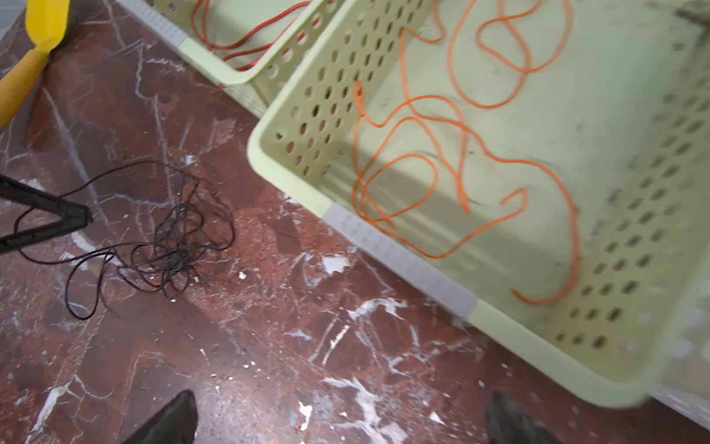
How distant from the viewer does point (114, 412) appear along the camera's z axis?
21.9 centimetres

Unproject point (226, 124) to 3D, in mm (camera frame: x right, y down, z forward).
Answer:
(-125, -87, 281)

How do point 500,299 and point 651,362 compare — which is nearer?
point 651,362

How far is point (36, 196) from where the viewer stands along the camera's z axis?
0.195 metres

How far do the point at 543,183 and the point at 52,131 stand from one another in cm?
48.9

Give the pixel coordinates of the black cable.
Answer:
[174, 240]

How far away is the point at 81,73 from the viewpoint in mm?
332

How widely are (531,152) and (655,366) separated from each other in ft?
0.495

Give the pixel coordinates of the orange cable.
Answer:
(462, 185)

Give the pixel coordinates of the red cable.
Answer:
(272, 20)

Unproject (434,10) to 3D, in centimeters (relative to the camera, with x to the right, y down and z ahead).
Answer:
(7.0, -17.5, 27.5)

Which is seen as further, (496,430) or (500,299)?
(500,299)

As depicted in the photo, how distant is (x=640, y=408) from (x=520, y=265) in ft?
0.322

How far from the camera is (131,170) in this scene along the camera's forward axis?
283 mm

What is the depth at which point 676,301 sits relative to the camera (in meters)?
0.122

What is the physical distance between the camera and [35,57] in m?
0.333

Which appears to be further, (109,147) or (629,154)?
(109,147)

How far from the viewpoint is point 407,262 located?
0.452ft

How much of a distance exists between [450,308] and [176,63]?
0.356 meters

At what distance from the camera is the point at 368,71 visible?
236 millimetres
